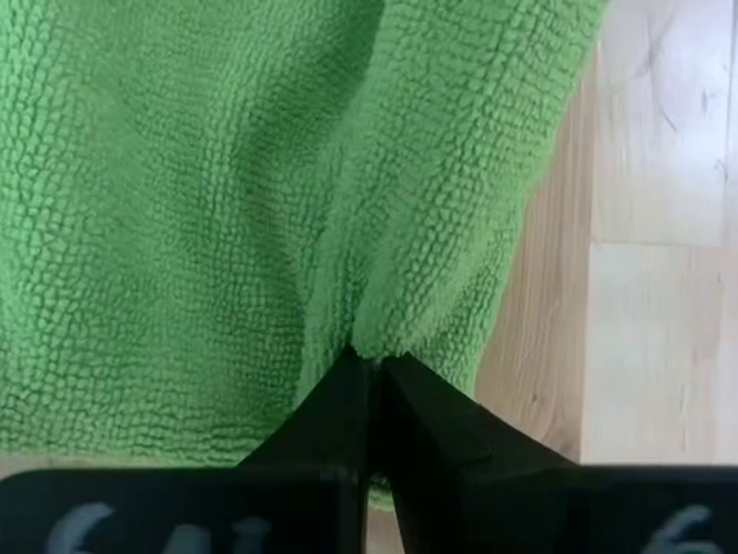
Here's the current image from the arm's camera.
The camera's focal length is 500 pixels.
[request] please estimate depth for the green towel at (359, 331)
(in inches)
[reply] 4.0
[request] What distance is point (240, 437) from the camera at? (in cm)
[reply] 10.5
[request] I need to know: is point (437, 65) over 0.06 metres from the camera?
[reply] Yes
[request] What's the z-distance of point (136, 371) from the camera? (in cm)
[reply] 10.1
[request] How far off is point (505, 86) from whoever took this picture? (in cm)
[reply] 9.8
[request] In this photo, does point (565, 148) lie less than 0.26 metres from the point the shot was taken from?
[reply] Yes
